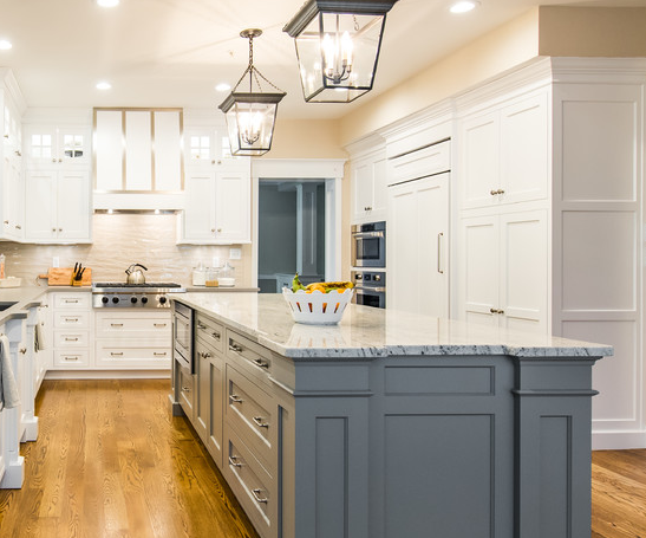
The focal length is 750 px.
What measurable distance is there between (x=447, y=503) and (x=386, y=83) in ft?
15.6

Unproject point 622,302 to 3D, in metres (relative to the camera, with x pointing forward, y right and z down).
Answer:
(4.66, 1.79, 0.20)

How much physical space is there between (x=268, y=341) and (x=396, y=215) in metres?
4.56

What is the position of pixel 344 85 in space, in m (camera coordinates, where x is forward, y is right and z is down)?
(2.84, 0.08, -0.69)

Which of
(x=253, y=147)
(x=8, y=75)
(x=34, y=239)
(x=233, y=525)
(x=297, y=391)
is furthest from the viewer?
(x=34, y=239)

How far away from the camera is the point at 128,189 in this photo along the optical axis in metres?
7.22

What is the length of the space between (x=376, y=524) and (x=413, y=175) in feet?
14.7

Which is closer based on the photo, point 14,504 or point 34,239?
point 14,504

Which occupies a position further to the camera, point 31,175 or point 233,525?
point 31,175

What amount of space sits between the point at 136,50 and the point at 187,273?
9.83ft

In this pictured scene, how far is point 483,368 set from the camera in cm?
226

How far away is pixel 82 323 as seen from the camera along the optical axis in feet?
22.6

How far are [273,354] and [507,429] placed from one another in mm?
746

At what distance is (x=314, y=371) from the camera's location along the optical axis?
2.13 m

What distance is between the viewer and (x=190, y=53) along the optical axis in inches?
211

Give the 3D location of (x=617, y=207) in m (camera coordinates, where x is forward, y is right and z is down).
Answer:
(4.63, 1.74, -0.37)

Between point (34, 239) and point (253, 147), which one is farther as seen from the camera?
point (34, 239)

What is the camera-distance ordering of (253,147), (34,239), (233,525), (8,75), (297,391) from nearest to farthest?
1. (297,391)
2. (233,525)
3. (253,147)
4. (8,75)
5. (34,239)

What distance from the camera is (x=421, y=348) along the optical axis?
222cm

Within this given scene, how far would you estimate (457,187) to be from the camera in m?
5.62

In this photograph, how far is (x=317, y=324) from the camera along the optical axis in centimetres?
291

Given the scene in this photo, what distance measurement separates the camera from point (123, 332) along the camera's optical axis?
22.7ft

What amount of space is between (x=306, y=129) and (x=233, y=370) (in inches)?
201
